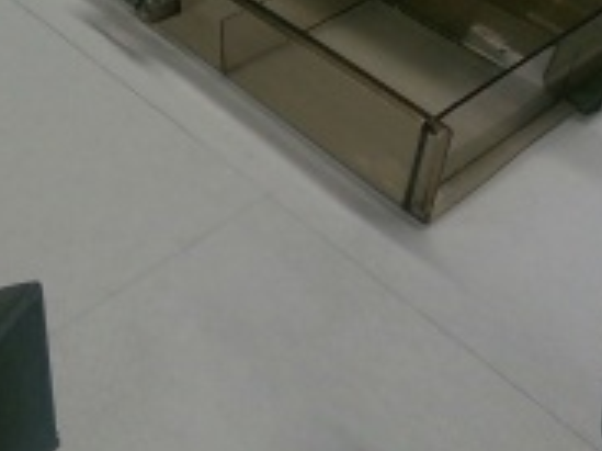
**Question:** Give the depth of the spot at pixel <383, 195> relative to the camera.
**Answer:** ~18.9 centimeters

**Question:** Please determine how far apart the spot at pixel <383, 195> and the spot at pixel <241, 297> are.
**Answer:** ~4.9 centimeters

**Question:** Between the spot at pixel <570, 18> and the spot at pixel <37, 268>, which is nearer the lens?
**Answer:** the spot at pixel <37, 268>

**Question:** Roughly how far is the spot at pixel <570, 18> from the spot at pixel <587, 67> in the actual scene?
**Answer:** ~1.4 centimeters

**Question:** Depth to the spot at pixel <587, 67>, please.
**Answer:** ~20.6 centimeters

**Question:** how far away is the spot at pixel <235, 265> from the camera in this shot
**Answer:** ~17.1 centimeters

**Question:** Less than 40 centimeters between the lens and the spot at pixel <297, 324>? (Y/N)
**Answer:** Y

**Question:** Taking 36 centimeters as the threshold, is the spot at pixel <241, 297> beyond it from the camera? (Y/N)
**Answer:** N

